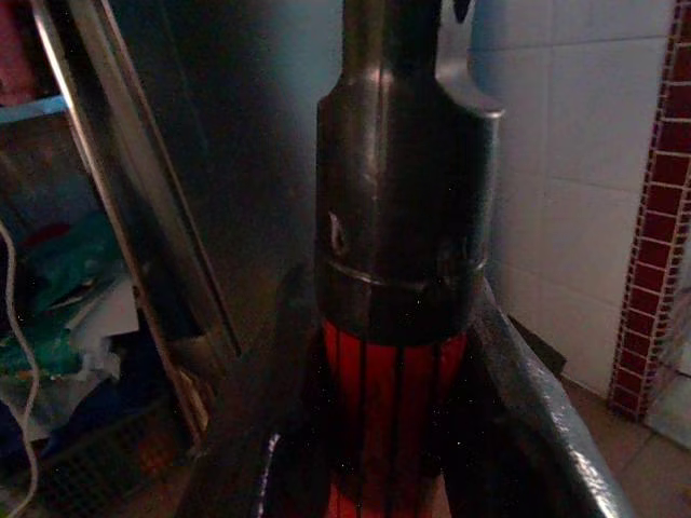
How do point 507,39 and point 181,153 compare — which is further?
point 507,39

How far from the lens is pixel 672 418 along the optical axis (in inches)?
32.03

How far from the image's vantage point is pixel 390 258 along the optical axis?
0.181ft

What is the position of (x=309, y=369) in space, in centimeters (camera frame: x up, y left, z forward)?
(-1.6, 0.6, 6.0)

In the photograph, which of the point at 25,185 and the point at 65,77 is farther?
the point at 25,185

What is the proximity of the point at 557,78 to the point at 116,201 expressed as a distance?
2.486 ft

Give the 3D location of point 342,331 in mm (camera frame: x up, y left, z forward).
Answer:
(-11, 1, 61)

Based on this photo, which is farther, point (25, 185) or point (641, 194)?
point (25, 185)

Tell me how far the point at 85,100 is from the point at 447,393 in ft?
2.542

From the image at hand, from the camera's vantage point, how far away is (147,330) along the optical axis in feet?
2.670

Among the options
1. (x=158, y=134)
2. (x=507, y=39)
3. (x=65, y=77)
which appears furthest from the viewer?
(x=507, y=39)

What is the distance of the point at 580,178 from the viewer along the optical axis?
75.9 centimetres

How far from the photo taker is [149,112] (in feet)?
1.717

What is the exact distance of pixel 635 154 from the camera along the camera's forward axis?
668mm

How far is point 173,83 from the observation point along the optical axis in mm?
521

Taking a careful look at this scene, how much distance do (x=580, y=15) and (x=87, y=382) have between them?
3.369ft

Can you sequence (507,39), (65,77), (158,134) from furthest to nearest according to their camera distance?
(507,39) > (65,77) > (158,134)

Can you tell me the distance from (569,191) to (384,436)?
0.831 m

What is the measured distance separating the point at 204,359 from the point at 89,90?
0.515m

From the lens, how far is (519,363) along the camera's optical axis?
0.061 m

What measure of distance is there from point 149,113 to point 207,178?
0.101 metres

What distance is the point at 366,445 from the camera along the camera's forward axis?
0.219 feet

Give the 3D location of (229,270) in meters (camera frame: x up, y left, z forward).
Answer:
(-0.021, 0.170, 0.623)
